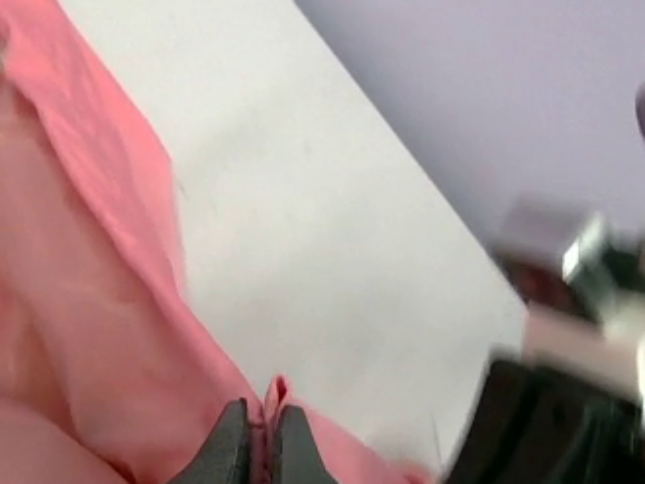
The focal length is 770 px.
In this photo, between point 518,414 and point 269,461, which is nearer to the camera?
point 269,461

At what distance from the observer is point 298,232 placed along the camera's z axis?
0.653 m

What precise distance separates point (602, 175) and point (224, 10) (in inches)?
15.20

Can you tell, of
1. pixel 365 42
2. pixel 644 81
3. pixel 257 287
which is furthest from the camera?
pixel 365 42

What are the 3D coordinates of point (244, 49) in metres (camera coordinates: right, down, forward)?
(-0.070, -0.169, 0.702)

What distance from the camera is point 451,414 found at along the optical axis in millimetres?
682

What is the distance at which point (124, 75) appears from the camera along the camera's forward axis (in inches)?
23.80

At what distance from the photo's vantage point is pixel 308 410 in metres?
0.570

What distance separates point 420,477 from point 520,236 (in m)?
0.370

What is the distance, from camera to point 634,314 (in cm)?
26.7

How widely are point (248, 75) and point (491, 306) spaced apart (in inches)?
12.98

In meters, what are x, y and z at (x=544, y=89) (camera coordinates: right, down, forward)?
(0.206, -0.140, 0.737)

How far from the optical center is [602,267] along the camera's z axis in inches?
10.28

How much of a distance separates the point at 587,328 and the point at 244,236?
14.79 inches

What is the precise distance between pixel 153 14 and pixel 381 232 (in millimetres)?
273

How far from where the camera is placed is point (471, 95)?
77.5 centimetres

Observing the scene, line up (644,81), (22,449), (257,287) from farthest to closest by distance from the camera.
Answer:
(644,81) > (257,287) > (22,449)

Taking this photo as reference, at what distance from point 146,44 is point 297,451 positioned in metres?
0.570

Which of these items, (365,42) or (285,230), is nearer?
(285,230)

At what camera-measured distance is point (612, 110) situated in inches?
28.25

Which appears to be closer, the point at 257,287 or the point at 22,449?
the point at 22,449

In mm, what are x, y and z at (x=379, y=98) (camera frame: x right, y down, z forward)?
(59, -147, 822)

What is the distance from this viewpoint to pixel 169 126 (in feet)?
2.010
